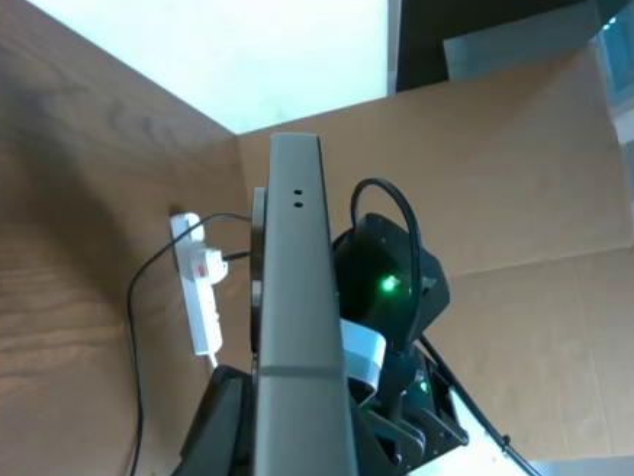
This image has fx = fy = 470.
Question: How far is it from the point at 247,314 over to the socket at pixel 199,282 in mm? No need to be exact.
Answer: 285 mm

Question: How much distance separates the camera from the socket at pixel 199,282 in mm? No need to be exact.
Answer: 669 mm

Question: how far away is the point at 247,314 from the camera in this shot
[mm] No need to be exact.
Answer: 938 mm

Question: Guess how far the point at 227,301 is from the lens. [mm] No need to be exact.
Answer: 840 mm

